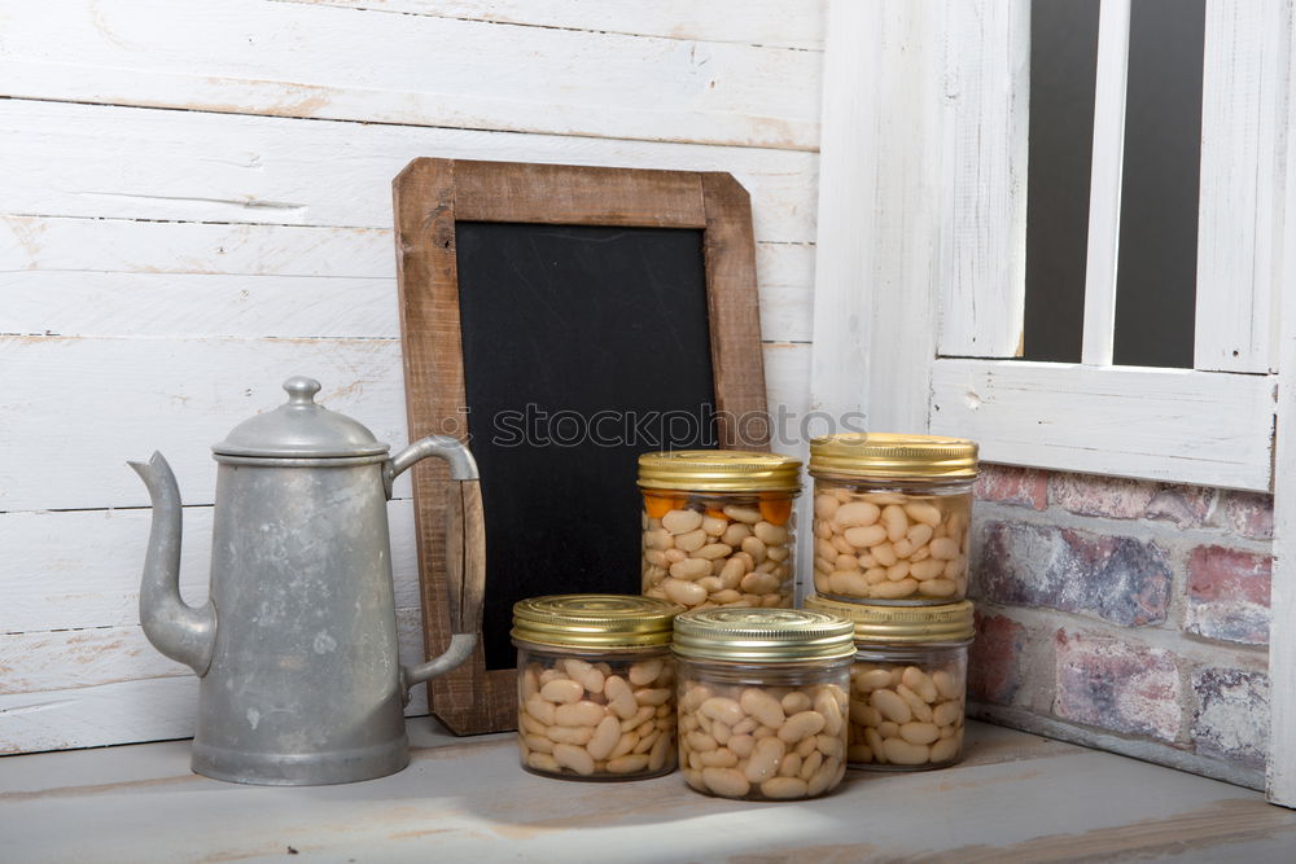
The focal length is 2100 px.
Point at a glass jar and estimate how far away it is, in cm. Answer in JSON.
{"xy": [762, 701], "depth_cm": 119.5}
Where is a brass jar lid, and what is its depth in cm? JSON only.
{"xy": [762, 635], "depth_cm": 119.3}
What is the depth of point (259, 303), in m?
1.357
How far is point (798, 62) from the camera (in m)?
1.534
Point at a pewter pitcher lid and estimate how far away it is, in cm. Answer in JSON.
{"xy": [300, 430], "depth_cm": 122.4}
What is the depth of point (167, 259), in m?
1.328
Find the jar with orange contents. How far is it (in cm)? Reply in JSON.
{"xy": [719, 527], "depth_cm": 129.4}
